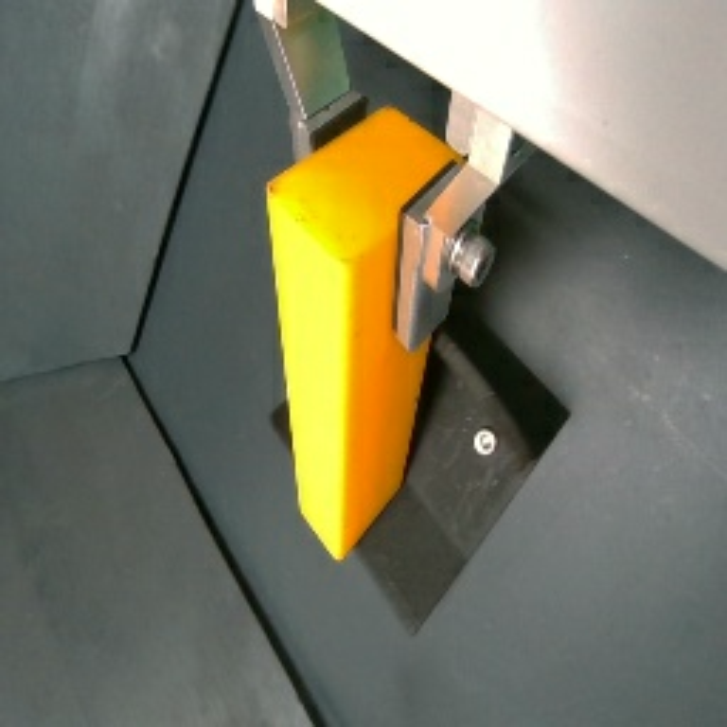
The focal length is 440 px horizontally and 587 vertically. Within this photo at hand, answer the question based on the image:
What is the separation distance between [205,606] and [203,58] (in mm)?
297

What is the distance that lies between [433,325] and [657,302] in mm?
112

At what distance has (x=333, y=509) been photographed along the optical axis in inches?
7.70

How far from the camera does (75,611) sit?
0.33m

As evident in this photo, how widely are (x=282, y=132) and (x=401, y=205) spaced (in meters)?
0.20

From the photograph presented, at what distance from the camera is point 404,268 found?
12.1 cm

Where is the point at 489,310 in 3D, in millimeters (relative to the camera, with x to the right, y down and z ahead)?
(68, -20, 223)

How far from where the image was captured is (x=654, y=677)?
193 mm

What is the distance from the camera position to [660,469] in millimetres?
187

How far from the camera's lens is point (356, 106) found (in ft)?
0.44

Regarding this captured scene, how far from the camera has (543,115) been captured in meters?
0.07

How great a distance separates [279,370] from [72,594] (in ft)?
0.68

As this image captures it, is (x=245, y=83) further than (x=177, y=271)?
No

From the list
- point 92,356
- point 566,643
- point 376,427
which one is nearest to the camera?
point 376,427

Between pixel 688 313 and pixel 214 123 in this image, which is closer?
pixel 688 313

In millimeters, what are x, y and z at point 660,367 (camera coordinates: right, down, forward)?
(128, 1, 185)

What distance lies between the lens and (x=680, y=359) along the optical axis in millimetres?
181

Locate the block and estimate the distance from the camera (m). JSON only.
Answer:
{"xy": [347, 330], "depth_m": 0.122}
